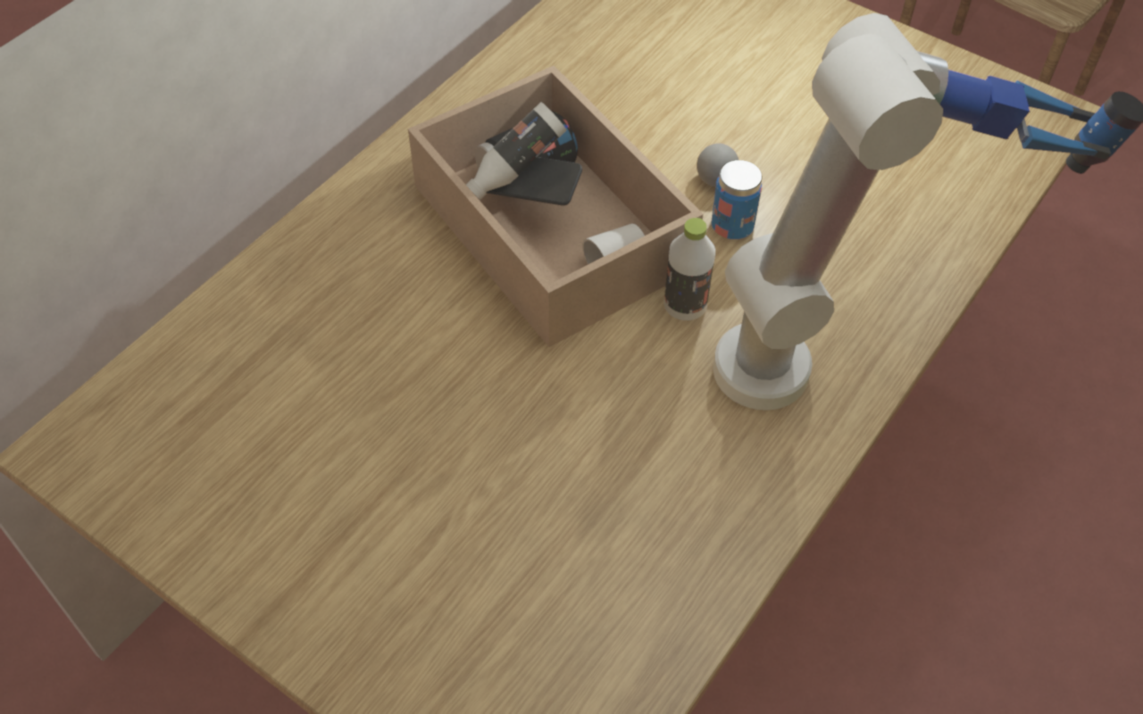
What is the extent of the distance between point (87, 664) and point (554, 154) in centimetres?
133.7

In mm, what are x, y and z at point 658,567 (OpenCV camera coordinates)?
(108, 261, 1517)

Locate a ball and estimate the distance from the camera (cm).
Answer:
(714, 161), 186.3 cm

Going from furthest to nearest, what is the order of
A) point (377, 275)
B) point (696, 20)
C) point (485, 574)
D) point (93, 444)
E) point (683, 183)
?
point (696, 20)
point (683, 183)
point (377, 275)
point (93, 444)
point (485, 574)

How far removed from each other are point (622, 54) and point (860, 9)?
0.447 m

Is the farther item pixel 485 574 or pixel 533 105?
pixel 533 105

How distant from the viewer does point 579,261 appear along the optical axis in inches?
71.39

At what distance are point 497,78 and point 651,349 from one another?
618 millimetres

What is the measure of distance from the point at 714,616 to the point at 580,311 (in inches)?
18.43

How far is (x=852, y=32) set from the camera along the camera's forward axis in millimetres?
1467

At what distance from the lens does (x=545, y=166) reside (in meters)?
1.786

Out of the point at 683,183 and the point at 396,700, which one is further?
the point at 683,183

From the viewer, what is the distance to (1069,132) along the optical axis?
1.995 meters

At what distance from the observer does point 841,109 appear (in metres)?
1.315

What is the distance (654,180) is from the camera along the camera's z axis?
5.799 feet

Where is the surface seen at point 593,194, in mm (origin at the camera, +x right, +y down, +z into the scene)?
(34, -253, 1897)

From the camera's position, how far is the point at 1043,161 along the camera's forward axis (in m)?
1.955

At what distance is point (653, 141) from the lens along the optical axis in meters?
1.974
